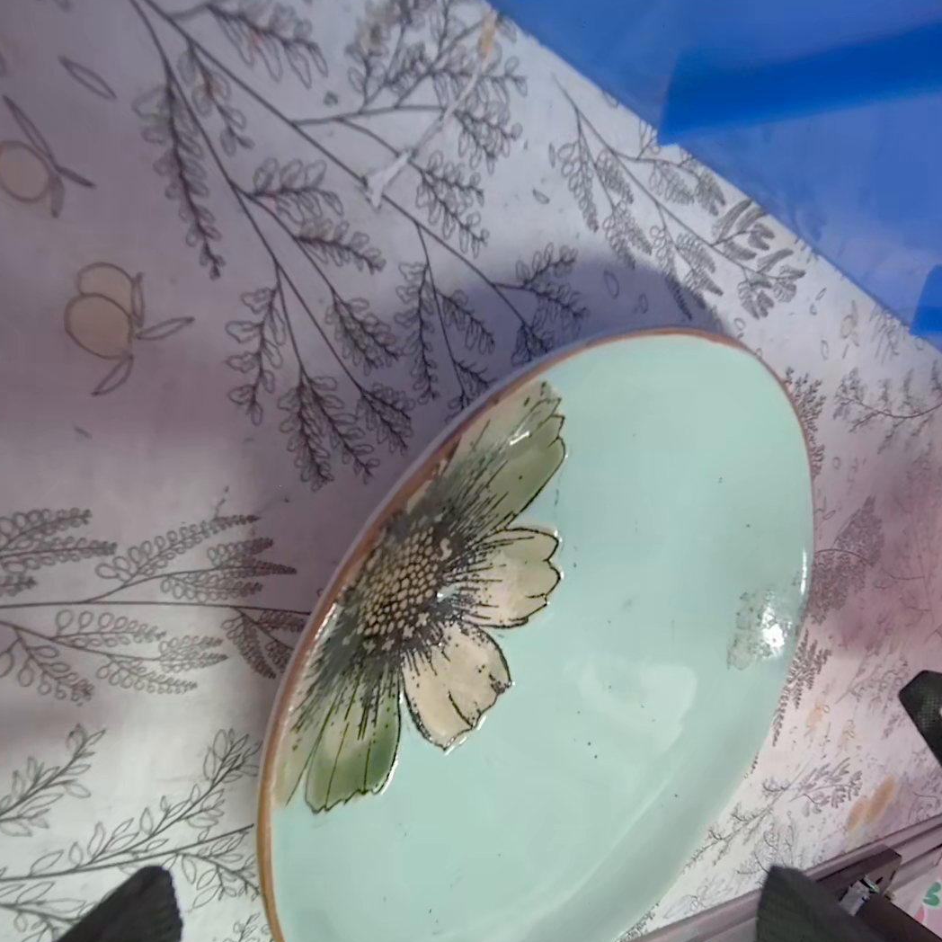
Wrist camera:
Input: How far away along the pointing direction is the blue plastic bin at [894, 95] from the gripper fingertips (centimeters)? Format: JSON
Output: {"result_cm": 4.9}
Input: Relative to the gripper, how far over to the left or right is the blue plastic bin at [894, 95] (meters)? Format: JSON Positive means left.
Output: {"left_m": -0.066}
